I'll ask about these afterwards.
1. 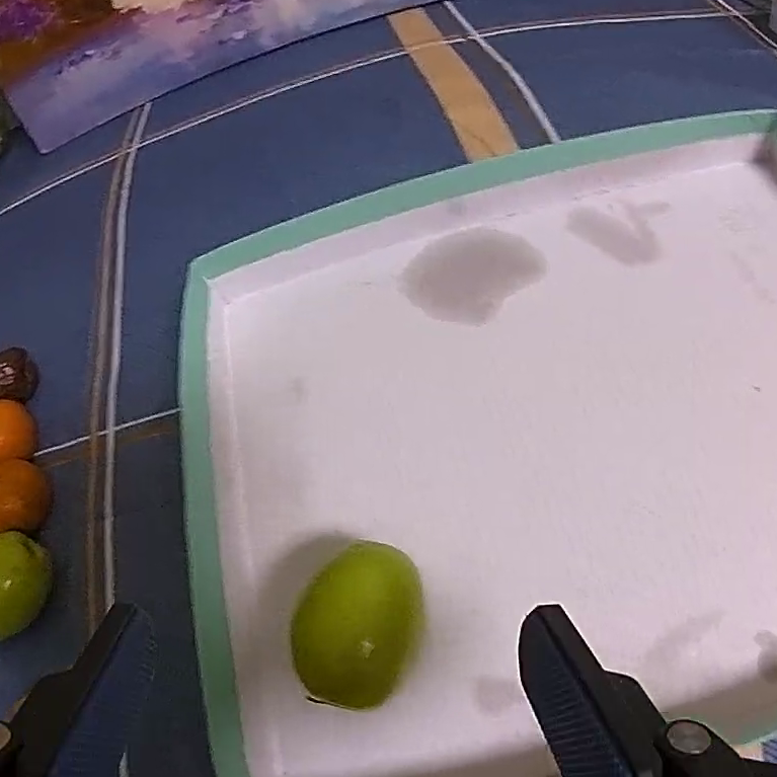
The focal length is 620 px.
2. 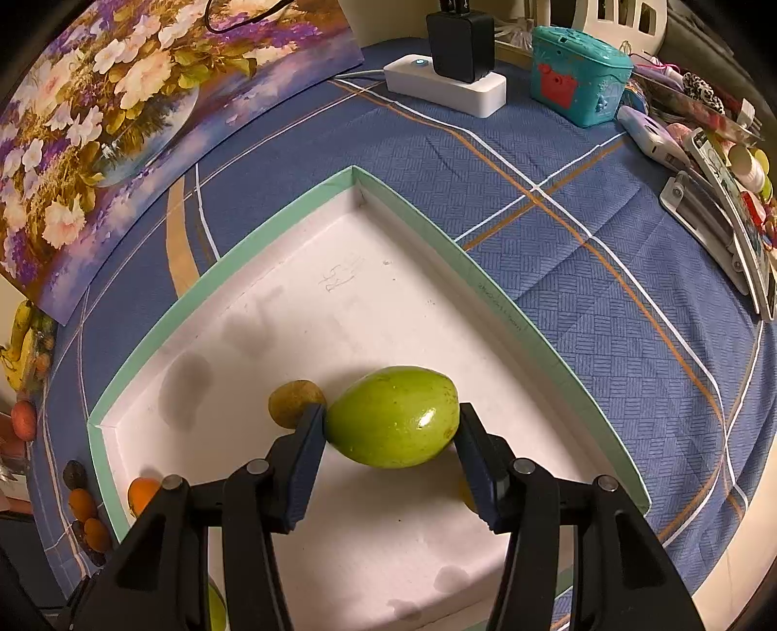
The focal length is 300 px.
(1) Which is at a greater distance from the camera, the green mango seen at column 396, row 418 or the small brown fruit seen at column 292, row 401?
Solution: The small brown fruit.
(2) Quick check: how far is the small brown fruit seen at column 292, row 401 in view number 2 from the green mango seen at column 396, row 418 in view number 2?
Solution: 5.6 centimeters.
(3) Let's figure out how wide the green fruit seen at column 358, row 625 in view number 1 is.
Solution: 3.7 centimeters.
